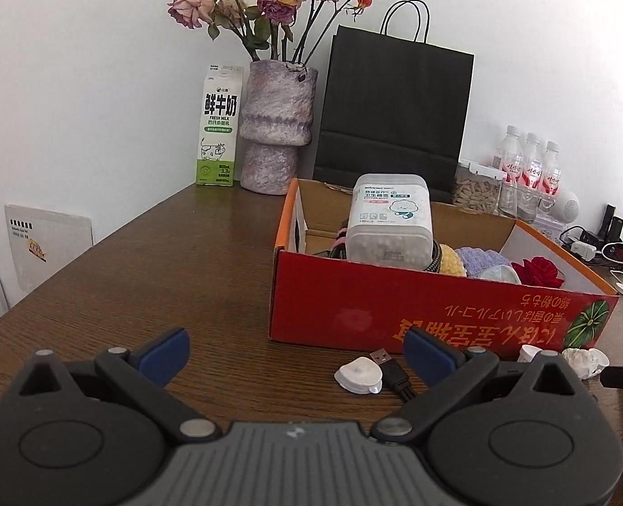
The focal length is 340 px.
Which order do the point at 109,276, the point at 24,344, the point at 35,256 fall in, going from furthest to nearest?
the point at 35,256, the point at 109,276, the point at 24,344

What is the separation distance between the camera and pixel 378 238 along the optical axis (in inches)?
9.16

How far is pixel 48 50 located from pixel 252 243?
0.847 m

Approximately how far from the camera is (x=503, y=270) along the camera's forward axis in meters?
0.245

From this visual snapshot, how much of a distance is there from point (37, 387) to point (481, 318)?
0.828 ft

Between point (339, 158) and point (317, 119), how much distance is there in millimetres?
101

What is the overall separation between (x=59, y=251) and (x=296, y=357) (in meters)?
0.930

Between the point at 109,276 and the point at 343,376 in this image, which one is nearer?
the point at 343,376

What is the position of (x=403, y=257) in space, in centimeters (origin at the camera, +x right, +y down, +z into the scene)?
(6.7, 0.3, 23.7)

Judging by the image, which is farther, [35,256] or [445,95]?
[35,256]

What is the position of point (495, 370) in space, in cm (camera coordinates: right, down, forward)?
(5.4, 3.5, 8.4)

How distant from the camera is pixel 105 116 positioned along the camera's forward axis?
0.644 meters

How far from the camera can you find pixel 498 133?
24.45 inches

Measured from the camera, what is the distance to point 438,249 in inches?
9.70

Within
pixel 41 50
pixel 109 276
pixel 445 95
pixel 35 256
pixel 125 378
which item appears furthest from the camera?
pixel 35 256

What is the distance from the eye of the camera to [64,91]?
0.616 meters

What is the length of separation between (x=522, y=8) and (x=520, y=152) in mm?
356

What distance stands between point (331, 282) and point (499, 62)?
68.2cm

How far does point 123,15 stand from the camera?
1.793 feet

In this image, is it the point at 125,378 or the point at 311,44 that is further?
the point at 311,44

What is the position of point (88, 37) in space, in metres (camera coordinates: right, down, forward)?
(-0.544, -0.534, 0.563)

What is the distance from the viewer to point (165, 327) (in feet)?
0.729

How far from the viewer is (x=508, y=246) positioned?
1.399 ft
